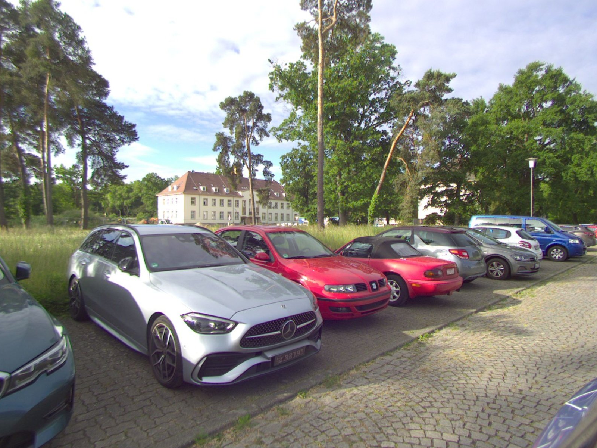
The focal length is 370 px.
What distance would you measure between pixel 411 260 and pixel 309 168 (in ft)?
225

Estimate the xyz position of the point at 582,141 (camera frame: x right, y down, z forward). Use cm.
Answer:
(4223, -1182, 5740)

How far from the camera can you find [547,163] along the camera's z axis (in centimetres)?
5565

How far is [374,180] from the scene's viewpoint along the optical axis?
160 ft

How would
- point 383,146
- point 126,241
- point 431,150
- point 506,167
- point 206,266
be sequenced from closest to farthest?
point 206,266 < point 126,241 < point 431,150 < point 383,146 < point 506,167

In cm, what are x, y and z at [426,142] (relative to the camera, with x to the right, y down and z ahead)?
(1513, -935, 4470)

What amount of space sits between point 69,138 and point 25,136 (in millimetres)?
12394

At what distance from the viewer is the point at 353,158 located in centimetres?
5012

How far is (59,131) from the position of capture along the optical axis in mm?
43031

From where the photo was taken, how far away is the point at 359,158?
49920 millimetres

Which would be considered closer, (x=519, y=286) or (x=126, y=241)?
(x=126, y=241)

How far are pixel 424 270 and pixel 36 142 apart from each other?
51.5 metres

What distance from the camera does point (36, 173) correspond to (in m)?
43.9

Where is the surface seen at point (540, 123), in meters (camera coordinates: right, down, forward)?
(36.54, -14.73, 58.06)

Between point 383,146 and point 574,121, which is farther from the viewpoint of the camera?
point 574,121

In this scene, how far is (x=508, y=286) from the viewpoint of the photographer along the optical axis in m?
9.40

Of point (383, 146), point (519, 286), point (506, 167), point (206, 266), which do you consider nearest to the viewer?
point (206, 266)

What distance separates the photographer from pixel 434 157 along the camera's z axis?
46705mm

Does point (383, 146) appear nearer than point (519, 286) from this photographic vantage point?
No

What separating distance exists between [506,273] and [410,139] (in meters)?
40.3

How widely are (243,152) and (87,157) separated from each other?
80.8ft

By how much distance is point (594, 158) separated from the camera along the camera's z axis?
55.8 metres

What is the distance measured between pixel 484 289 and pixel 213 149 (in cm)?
5178
